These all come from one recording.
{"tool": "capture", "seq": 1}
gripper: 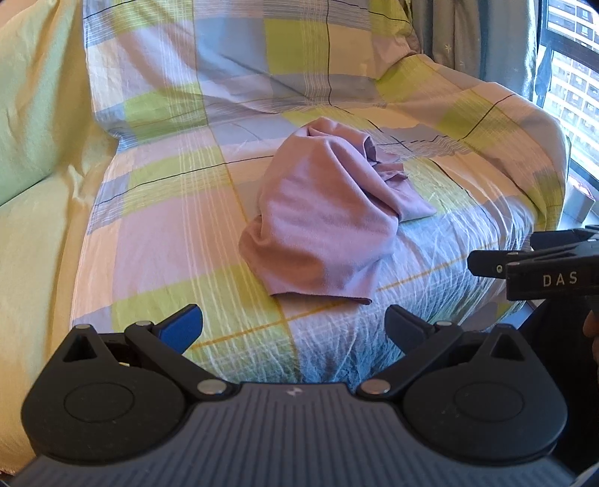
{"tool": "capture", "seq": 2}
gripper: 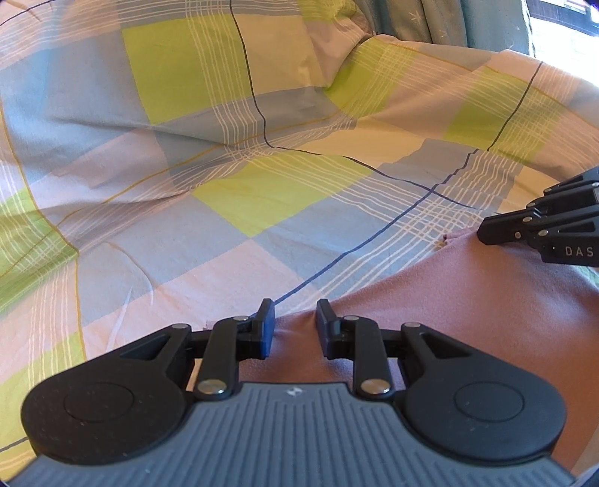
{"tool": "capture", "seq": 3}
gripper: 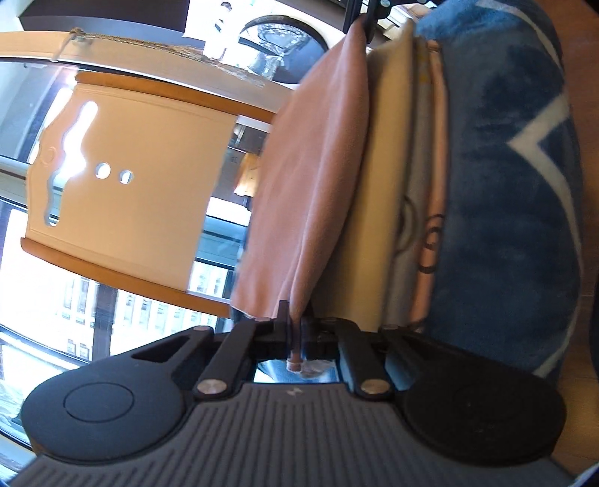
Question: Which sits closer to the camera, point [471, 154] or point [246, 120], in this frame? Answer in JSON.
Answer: {"estimate": "point [471, 154]"}

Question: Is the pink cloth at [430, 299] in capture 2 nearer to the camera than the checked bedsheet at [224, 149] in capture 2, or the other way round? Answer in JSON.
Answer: {"estimate": "pink cloth"}

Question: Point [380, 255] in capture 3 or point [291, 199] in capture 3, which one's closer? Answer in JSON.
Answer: {"estimate": "point [380, 255] in capture 3"}

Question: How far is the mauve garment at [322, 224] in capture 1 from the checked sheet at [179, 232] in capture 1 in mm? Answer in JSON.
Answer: {"estimate_mm": 168}

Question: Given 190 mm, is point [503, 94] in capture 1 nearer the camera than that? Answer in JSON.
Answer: {"estimate": false}

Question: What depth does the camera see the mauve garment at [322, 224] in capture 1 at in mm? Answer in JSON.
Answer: {"estimate_mm": 269}

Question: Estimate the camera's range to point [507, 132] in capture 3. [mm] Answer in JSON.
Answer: {"estimate_mm": 106}

